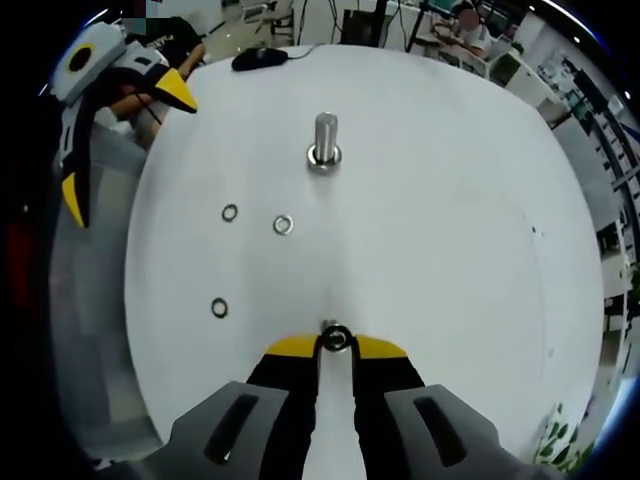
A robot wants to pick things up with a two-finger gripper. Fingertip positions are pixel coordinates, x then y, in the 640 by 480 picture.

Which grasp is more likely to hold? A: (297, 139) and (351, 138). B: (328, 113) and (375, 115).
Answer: A

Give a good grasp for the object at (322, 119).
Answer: [[299, 147], [350, 145]]

